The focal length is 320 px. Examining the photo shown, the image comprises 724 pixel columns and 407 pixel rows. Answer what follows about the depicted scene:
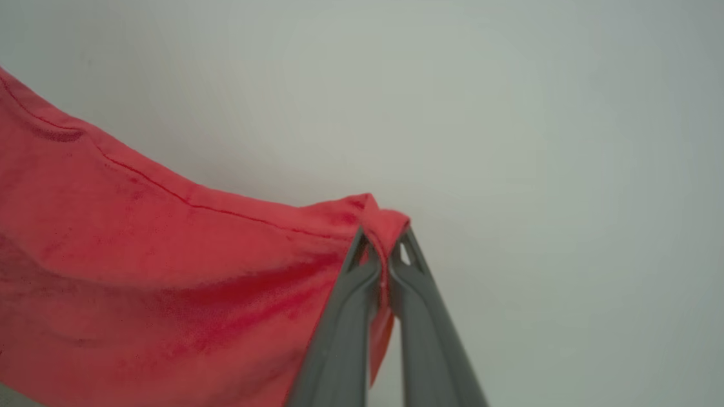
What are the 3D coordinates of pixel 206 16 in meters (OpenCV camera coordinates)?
(-0.137, -0.165, 0.283)

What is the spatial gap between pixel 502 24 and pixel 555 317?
28.8 centimetres

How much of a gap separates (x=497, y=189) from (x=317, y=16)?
8.89 inches

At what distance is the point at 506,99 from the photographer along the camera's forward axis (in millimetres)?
285

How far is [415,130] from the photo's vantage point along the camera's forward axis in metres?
0.292

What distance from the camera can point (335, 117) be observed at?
11.11 inches

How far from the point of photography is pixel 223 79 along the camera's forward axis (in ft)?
0.965

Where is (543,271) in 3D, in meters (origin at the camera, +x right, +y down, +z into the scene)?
(0.177, 0.066, 0.299)

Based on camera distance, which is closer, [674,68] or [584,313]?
[674,68]

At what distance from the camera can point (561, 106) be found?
276 millimetres

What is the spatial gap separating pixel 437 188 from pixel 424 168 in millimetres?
22

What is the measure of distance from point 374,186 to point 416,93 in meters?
0.095

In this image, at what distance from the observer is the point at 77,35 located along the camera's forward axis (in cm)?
32.0

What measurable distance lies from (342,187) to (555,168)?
205mm

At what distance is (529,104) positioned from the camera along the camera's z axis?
0.923ft

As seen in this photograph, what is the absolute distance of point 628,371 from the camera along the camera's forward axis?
0.308 meters

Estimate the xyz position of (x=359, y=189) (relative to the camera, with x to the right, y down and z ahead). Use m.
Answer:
(-0.003, -0.014, 0.299)

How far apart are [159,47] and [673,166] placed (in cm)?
48.8

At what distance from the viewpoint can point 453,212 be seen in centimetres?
28.7
